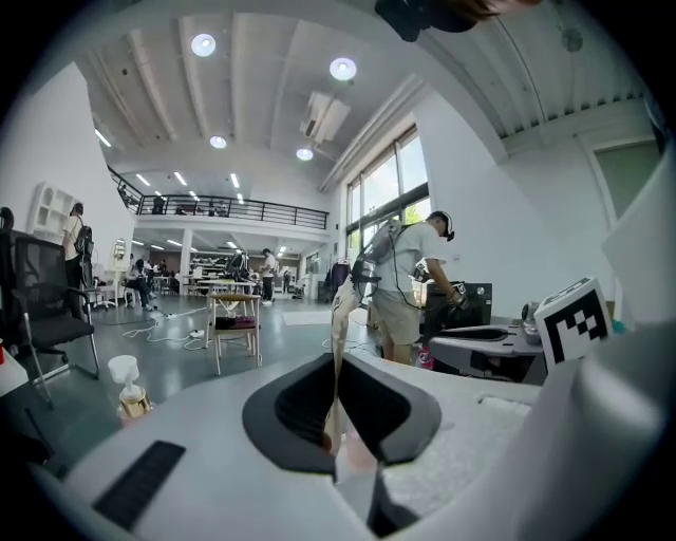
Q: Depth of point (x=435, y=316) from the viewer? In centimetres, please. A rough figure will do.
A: Point (x=435, y=316) sits about 130 cm away.
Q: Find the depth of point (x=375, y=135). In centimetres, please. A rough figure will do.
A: I'd estimate 327 cm.
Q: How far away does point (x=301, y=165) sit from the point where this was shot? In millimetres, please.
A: The depth is 5388 mm.
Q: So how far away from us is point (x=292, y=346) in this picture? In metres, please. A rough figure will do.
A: Roughly 1.78 m.
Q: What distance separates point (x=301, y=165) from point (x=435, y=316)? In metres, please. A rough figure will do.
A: I'd say 6.48 m.
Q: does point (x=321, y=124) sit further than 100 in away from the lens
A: yes
